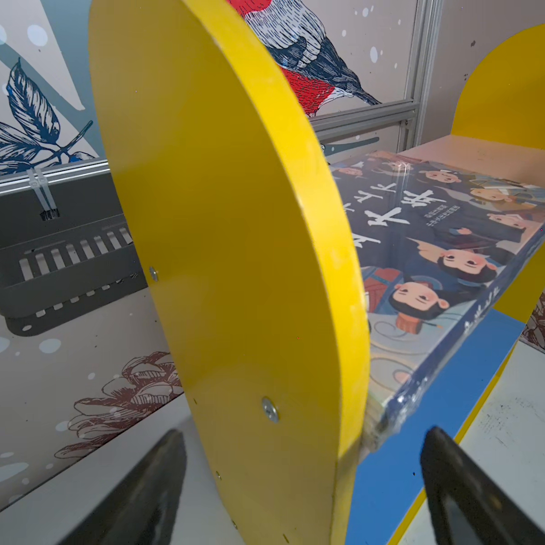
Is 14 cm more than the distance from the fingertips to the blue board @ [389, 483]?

No.

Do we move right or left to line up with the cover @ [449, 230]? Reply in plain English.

My answer: right.

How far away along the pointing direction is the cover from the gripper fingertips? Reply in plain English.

11.4 cm ahead.

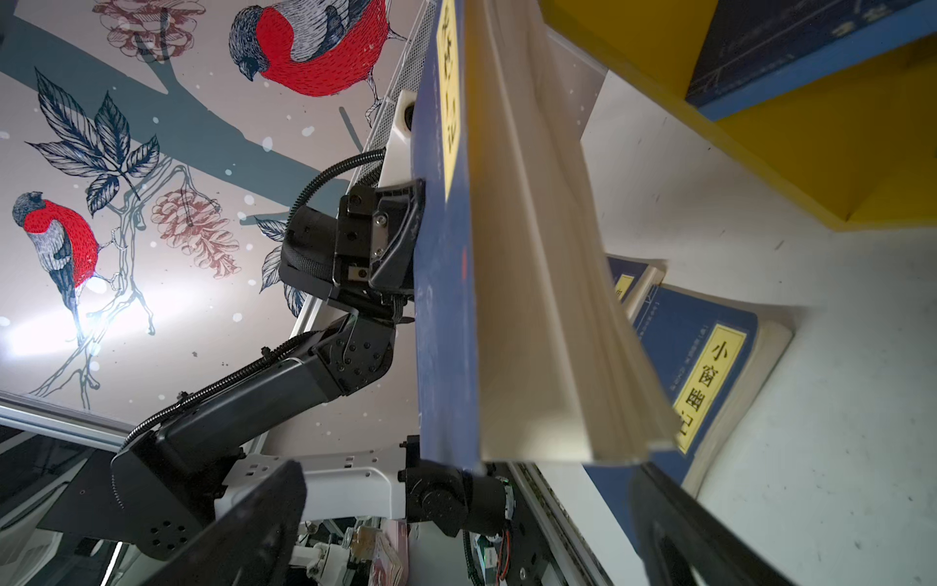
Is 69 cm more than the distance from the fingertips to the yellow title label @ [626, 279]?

Yes.

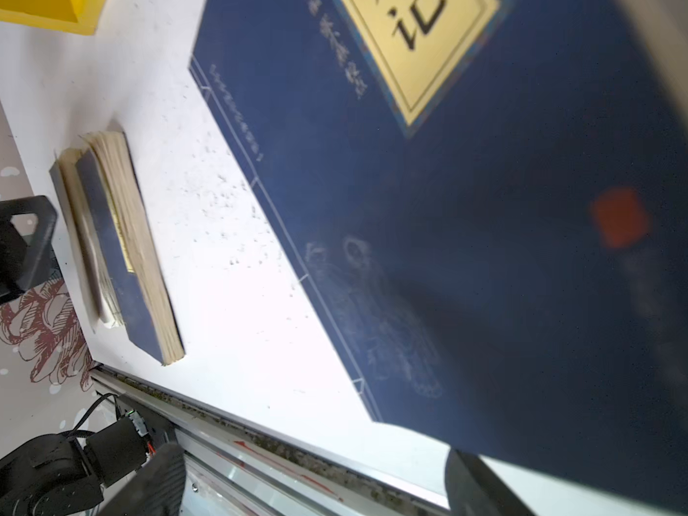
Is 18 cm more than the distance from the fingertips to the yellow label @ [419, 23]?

Yes.

